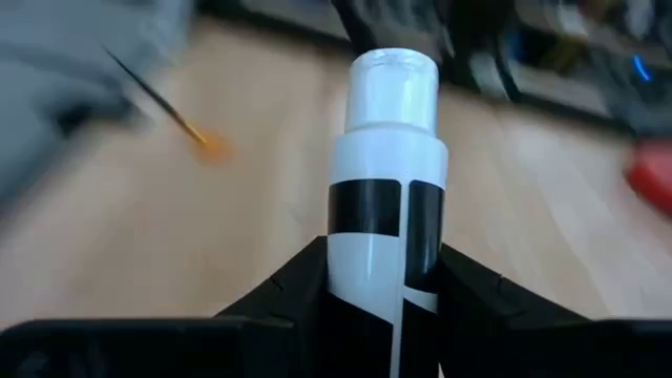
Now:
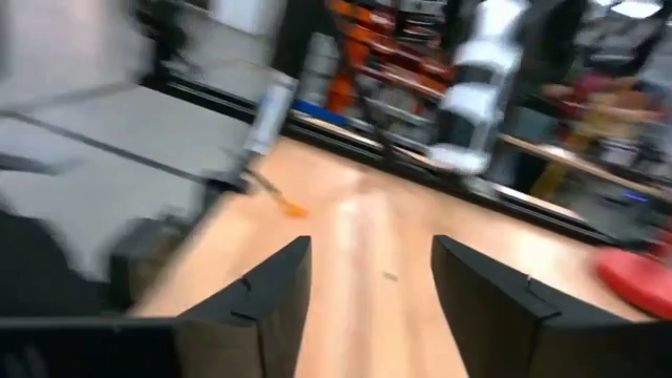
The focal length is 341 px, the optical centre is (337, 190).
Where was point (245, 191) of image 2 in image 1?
[127, 122]
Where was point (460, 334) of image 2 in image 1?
on the gripper
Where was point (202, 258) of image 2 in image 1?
[21, 265]
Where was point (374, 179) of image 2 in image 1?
[342, 78]
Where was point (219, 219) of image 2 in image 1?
[73, 181]
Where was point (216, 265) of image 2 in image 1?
[49, 273]
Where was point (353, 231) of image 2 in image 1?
[306, 167]
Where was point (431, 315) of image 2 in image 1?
hidden
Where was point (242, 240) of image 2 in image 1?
[110, 215]
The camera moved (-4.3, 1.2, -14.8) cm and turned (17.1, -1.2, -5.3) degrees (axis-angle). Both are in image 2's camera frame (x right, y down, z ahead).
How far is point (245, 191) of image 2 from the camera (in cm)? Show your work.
Same point in image 1: (127, 122)
Lens distortion: small
Without the rotation = (127, 122) rotated by (-17.1, 1.2, 5.3) degrees = (143, 207)
Disparity in x = 143 − 245 = -102 px
Pixels from centre = 143 − 337 = -194 px
Depth = (focal length × move right − pixels from centre × move ahead) / disparity = (341 × (-4.3) − (-194) × (-14.8)) / (-102) = (-1466.3 − 2871.2) / (-102) = -4337.5 / (-102) = 42.5 cm
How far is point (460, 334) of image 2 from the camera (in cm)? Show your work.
Same point in image 1: it moves with the camera, so can't triangulate
Depth by eye ≈ 8.6 cm
